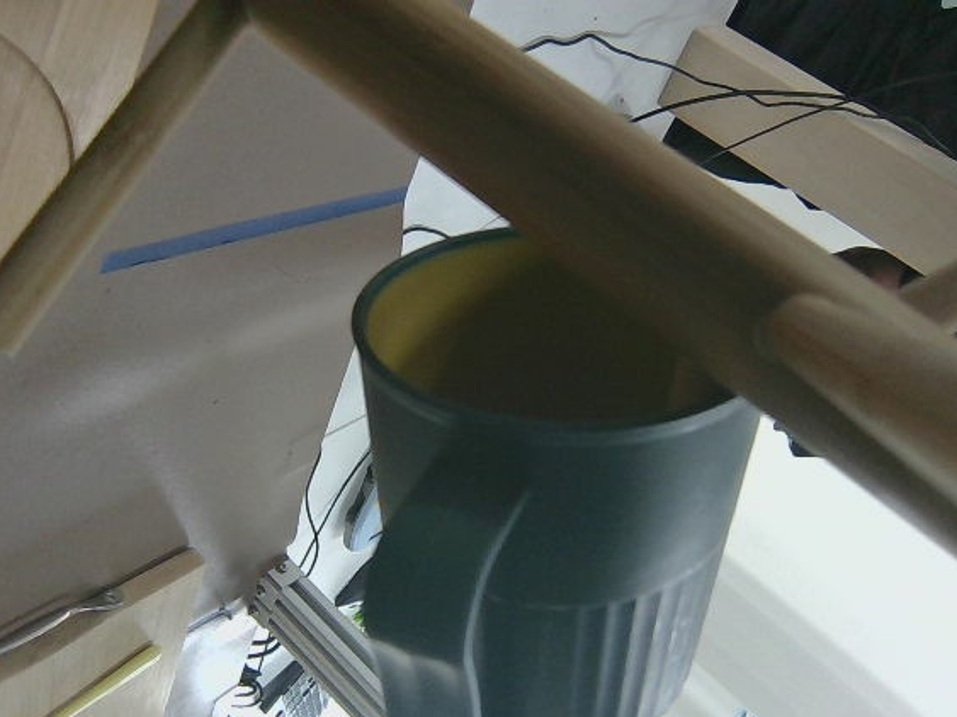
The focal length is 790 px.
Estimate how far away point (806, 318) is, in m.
0.11
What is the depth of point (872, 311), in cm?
10.9
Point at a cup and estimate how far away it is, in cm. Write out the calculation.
Position in the image: (560, 563)
Edges: (382, 526), (734, 511)
Span in the image = sqrt((734 - 382)^2 + (526 - 511)^2) = 352 px
True span: about 6.3 cm
Distance from the camera = focal length * true span / span in the image = 790 * 6.3 / 352 = 14.1 cm
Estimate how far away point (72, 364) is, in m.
0.35
